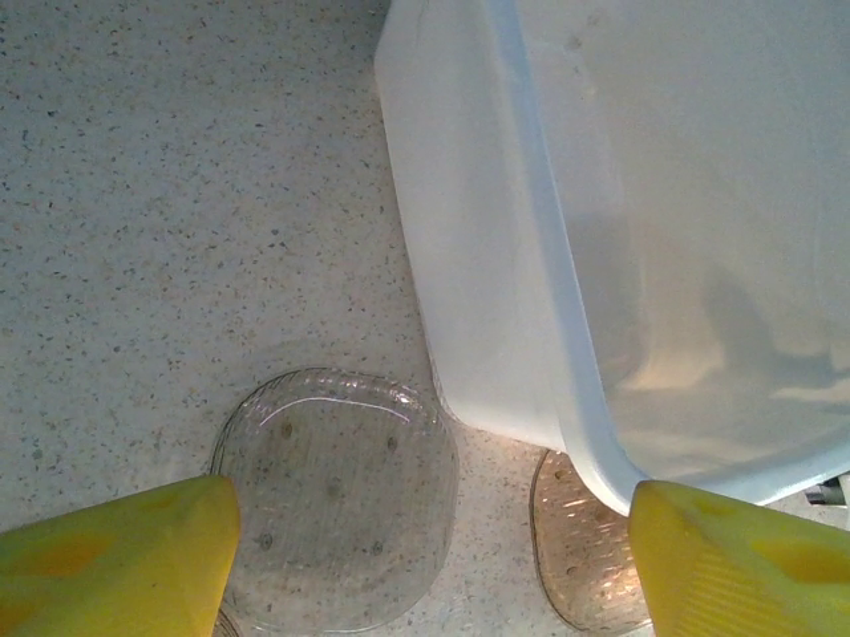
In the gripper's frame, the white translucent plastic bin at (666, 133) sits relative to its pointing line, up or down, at 26 millimeters up.
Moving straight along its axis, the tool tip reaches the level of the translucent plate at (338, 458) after 171 millimeters.
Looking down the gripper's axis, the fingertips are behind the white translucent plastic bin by 302 millimeters.
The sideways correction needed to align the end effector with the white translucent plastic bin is 157 millimeters to the right.
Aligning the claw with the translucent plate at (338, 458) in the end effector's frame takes 57 millimeters to the left and 145 millimeters down.
